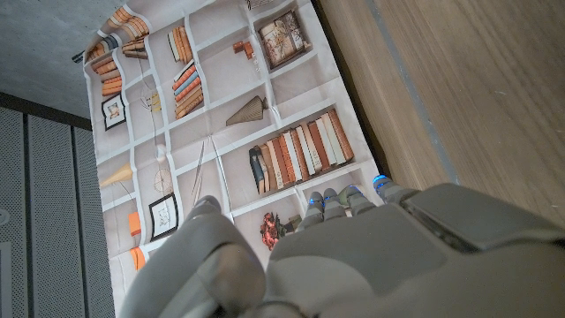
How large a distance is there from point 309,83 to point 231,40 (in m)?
0.297

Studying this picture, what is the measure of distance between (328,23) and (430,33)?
1.376ft

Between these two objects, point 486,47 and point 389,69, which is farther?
point 389,69

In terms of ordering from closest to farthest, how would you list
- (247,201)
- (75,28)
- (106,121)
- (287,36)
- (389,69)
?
(389,69) < (247,201) < (287,36) < (106,121) < (75,28)

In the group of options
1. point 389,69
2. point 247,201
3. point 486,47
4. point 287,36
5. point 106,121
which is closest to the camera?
point 486,47

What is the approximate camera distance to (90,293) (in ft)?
3.522

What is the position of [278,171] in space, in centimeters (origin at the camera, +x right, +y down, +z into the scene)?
(-1.3, 0.7, 51.1)

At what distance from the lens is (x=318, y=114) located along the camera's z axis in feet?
1.669

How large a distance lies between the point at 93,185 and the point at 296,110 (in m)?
1.447

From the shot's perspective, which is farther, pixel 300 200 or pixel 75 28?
pixel 75 28

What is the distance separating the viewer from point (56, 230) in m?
1.037

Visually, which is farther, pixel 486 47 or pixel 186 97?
pixel 186 97

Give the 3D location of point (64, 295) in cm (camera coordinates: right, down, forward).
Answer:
(-110.2, 58.4, 98.3)

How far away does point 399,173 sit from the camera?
1.293 ft

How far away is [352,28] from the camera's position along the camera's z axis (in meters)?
0.390

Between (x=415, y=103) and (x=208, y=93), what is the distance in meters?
0.564

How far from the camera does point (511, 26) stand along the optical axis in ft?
0.423

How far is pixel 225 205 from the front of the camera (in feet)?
1.762

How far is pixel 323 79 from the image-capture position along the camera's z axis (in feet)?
1.686

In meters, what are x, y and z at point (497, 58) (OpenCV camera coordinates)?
(0.157, -0.074, 0.144)

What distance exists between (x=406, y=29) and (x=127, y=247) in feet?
2.681

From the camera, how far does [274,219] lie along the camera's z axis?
0.502 meters

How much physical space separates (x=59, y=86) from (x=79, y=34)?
38.1 cm
